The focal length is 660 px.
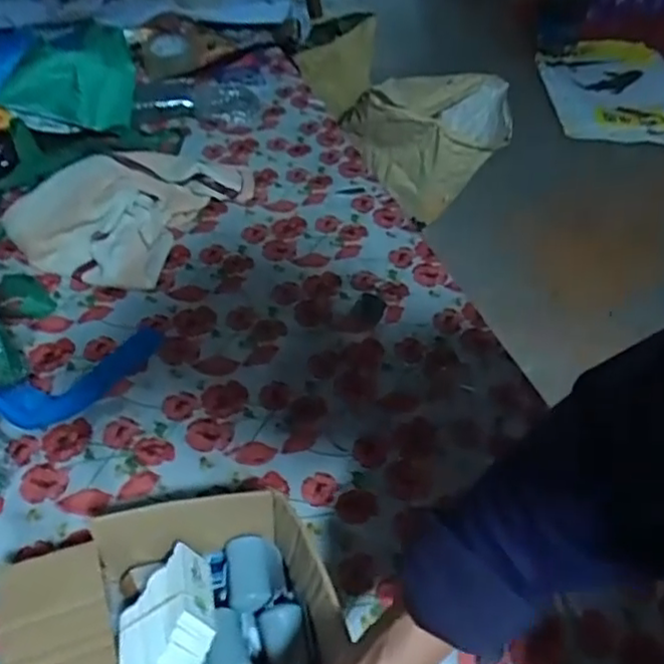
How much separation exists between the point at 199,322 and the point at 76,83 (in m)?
0.480

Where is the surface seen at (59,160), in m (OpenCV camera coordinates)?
(-0.427, -0.270, 1.049)

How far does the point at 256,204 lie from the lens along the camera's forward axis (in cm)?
100.4

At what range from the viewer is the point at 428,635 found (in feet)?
1.321

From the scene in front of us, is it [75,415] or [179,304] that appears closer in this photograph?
[75,415]

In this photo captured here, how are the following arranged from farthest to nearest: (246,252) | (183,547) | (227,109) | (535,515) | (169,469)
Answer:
(227,109) → (246,252) → (169,469) → (183,547) → (535,515)

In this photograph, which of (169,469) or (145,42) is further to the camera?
(145,42)

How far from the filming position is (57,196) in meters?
0.903

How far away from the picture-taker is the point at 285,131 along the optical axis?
1152 mm

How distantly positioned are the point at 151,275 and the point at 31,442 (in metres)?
0.270

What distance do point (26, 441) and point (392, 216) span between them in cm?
57.8

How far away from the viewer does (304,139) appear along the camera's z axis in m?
1.128

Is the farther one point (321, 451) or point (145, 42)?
point (145, 42)

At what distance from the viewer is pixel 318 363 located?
2.678 ft

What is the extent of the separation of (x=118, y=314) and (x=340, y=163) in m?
0.447

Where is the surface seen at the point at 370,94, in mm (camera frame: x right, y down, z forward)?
(81, -501, 1397)

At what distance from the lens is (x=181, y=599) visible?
536mm

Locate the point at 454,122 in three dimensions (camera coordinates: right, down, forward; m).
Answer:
(0.336, -0.576, 1.808)

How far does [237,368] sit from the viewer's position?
810mm

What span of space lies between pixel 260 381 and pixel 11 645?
0.371 m

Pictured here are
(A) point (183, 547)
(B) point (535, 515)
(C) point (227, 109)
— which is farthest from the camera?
(C) point (227, 109)

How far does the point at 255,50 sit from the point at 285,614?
1.124m

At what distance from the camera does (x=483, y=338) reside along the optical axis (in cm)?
83.0
